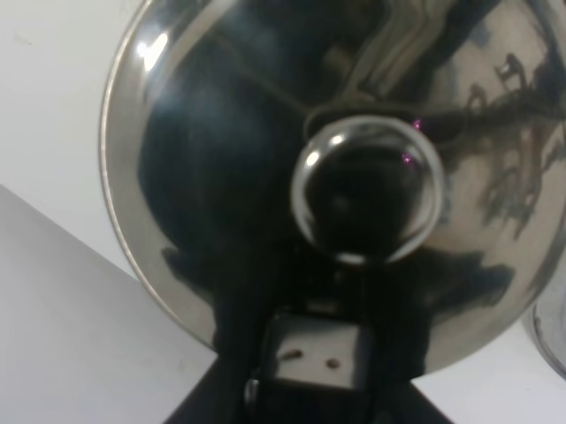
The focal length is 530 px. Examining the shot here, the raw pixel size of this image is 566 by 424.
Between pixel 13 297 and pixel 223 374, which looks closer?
pixel 223 374

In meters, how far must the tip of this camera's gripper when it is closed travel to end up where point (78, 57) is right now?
0.210

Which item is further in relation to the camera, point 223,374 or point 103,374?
point 103,374

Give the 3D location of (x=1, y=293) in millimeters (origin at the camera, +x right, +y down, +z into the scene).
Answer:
(-201, 55, 380)

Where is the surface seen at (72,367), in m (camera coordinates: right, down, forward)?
(-0.144, 0.102, 0.363)

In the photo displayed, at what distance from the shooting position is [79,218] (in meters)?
0.360

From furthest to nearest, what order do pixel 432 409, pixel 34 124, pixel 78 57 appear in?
pixel 34 124
pixel 78 57
pixel 432 409

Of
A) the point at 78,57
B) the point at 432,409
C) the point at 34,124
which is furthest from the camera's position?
the point at 34,124

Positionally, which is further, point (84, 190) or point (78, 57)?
point (84, 190)

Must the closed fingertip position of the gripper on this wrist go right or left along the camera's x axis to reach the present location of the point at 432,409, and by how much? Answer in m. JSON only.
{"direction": "right", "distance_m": 0.020}

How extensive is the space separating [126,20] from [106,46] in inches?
0.84

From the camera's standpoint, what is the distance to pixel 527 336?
240 mm

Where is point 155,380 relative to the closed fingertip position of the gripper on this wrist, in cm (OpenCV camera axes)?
(-9.5, 8.3, 24.8)

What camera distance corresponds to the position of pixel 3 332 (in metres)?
0.365

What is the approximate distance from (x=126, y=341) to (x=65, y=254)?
0.268ft

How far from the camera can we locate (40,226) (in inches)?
15.83

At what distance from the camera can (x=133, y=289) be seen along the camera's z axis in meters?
0.400

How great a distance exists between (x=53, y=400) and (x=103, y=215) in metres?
0.123

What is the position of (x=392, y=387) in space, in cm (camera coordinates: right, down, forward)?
(1.8, 2.9, 9.2)

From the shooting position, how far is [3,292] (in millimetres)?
380

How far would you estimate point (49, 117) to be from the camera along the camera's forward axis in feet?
1.012

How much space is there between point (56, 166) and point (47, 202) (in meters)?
0.043

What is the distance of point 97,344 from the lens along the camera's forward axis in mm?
376

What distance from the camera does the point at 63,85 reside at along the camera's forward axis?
28.6 cm

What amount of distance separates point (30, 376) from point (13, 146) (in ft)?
0.492

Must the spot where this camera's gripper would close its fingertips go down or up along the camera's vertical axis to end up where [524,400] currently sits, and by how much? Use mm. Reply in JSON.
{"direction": "down", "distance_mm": 61}

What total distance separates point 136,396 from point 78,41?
9.03 inches
